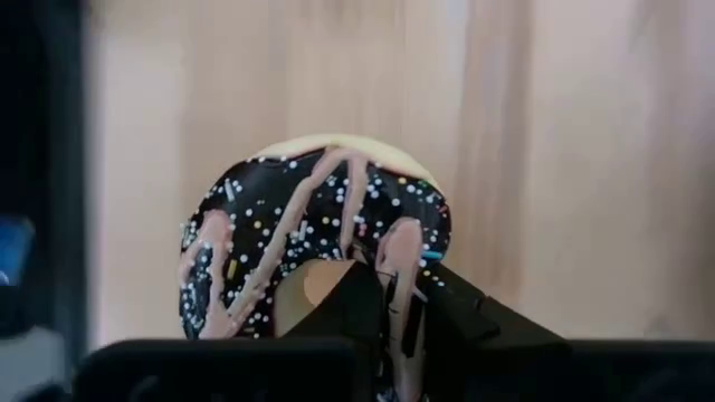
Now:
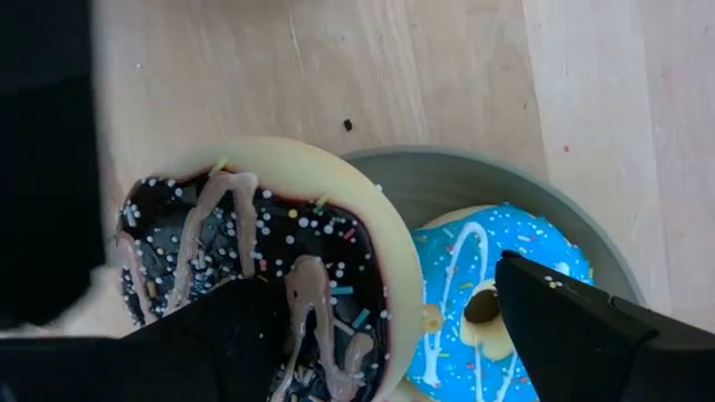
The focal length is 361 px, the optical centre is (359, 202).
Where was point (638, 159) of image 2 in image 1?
out of view
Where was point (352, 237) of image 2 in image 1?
moved
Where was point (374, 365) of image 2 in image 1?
moved
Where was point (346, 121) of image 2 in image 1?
out of view
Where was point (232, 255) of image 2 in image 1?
moved
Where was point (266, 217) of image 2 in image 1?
moved
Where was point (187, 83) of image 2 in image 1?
out of view
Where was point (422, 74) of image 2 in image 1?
out of view
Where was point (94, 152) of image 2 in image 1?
out of view
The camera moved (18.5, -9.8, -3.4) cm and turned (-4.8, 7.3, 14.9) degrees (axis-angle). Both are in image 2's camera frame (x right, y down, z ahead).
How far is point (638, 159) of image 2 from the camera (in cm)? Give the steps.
In image 1: out of view, so can't triangulate
Depth: about 14.9 cm
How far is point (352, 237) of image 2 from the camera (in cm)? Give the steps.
In image 1: it moved, so can't triangulate
Depth: about 7.1 cm
